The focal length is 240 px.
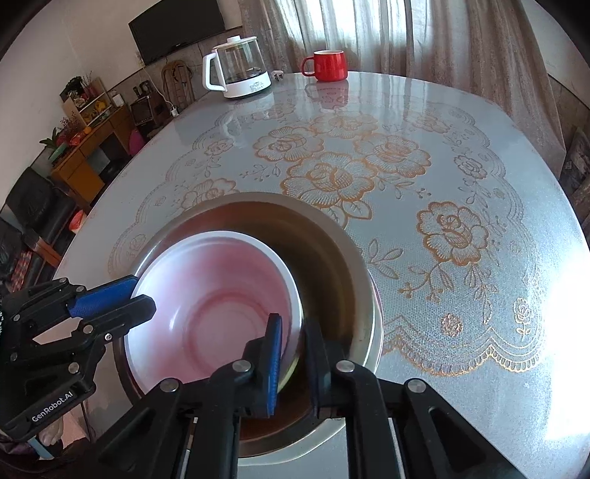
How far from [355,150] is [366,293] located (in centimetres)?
25.0

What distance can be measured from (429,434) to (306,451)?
94 mm

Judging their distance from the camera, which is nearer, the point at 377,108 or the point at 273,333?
the point at 273,333

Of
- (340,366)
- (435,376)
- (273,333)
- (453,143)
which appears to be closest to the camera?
(340,366)

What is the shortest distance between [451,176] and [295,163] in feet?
0.702

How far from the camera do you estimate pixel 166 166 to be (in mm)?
379

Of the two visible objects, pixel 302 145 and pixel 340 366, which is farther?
pixel 302 145

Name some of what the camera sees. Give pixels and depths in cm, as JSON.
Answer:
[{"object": "wide steel bowl", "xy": [328, 251], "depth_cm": 14.0}, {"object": "pink bowl", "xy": [213, 297], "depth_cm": 16.2}]

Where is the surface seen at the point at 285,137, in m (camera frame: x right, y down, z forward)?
(-0.016, -0.164, 0.354)

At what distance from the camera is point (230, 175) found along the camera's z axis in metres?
0.316

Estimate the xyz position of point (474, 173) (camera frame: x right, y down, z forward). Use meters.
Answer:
(0.259, -0.103, 0.258)

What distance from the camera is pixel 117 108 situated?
1.865m

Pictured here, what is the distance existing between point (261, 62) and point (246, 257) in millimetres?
588

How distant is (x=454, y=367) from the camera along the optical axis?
0.135 meters

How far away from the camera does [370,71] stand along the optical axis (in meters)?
1.309

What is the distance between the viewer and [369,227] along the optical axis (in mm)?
227

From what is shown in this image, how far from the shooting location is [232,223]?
173 mm

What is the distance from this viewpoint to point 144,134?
6.649 ft
